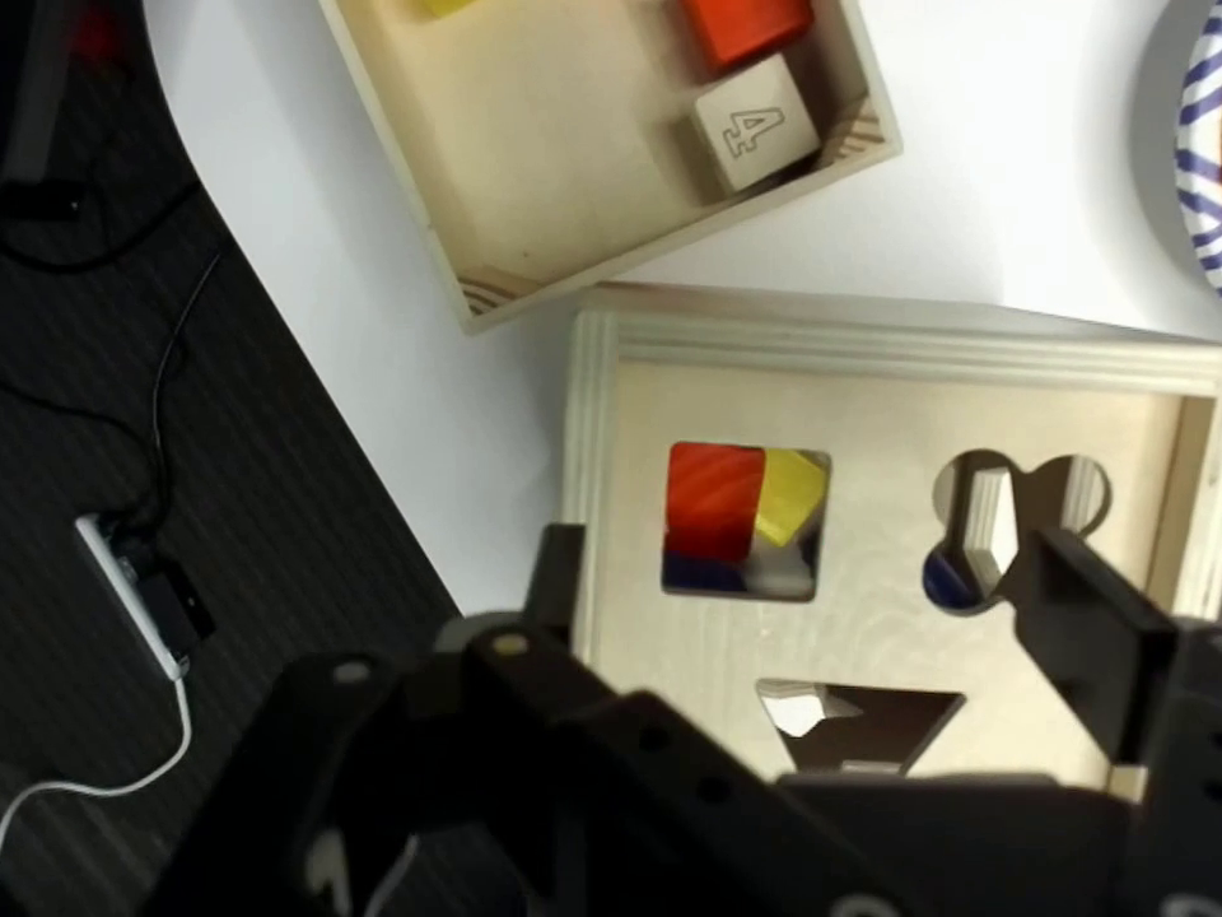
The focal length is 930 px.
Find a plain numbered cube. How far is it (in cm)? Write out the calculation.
Position in the image: (756, 129)
Edge pixels: (732, 78), (778, 170)
Size in the image = √((778 - 732)² + (170 - 78)²) = 103 px
True size ≈ 3.0 cm
Depth = focal length × true size / size in the image = 930 × 3.0 / 103 = 27.1 cm
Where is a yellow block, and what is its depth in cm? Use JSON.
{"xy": [797, 479], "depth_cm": 21.4}
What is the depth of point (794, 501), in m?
0.216
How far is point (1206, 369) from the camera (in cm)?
18.6
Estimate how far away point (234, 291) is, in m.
1.109
